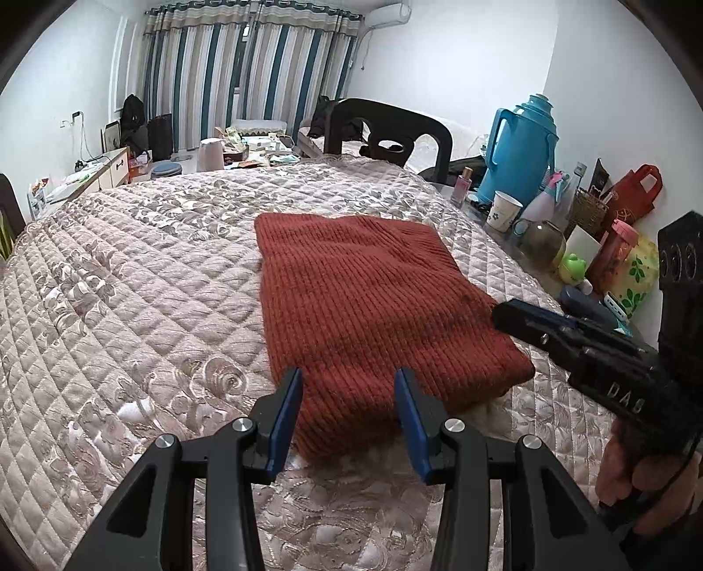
Prompt: how far away is the blue thermos at pixel (521,149) from the camera in this shot
[millimetres]
Response: 474

Prompt: Does the camera see the point at (289,81) at a greater distance than the rust-red knitted garment at pixel (360,303)? True or false?
Response: true

Prompt: In this picture, how far from the camera is the quilted table cover at pixel (132,286), in millimetres?
Response: 203

Prompt: Please give distance of the blue thermos at pixel (521,149) from the quilted table cover at pixel (132,286). [millimetres]
Response: 770

Prompt: Looking at this photo, would you say the point at (397,491) is nearer to the camera than the point at (504,263)? True or false?
Response: true

Prompt: How far from the point at (349,457) is the rust-red knitted garment at pixel (360,303), in millimetres?
Response: 97

